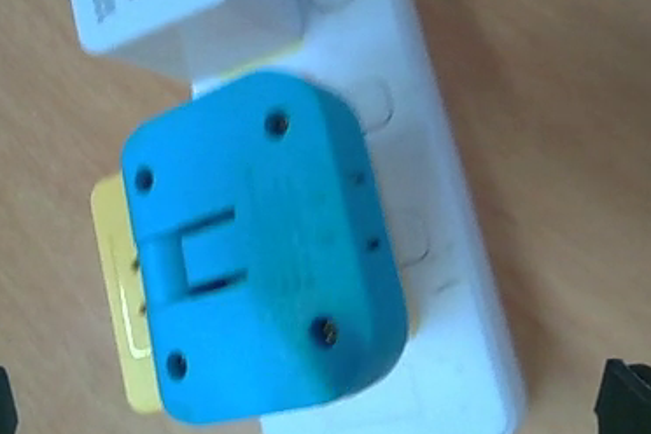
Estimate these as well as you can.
Scanning upward from the bottom edge of the image, which of the white adapter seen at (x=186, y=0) or the blue plug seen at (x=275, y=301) do you hit first?
Answer: the blue plug
In a y-up frame laid over the photo, is the y component of the offset vector from the blue plug toward the white adapter positive or negative?
Answer: positive
